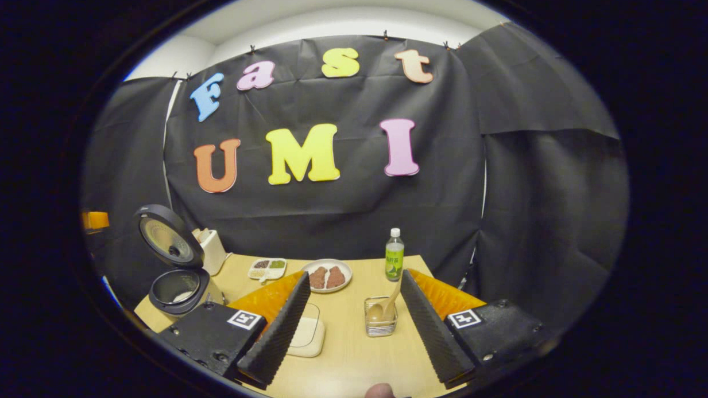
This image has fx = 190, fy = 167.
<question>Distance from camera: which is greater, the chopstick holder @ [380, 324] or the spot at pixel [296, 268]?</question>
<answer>Between the chopstick holder @ [380, 324] and the spot at pixel [296, 268], the one lying at greater depth is the spot at pixel [296, 268].</answer>
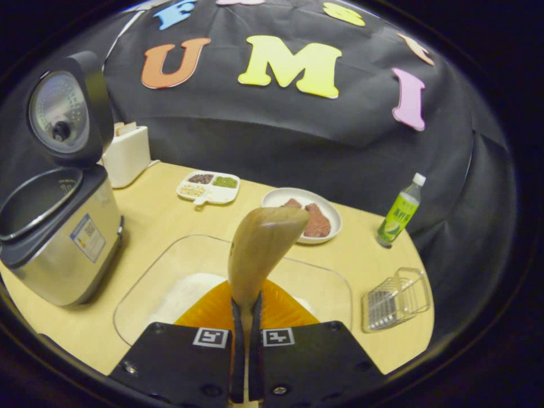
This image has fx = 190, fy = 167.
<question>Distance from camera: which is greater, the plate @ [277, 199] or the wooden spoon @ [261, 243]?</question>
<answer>Between the plate @ [277, 199] and the wooden spoon @ [261, 243], the one lying at greater depth is the plate.</answer>
